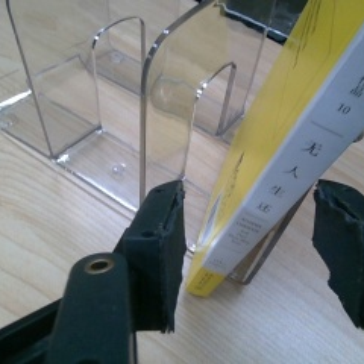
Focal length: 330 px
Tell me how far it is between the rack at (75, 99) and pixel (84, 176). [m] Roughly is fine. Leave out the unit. 0.05
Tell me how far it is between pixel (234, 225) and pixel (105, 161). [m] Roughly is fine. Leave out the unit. 0.15
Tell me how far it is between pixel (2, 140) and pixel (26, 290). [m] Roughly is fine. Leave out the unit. 0.12
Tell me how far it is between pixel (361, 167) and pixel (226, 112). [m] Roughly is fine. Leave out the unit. 0.13
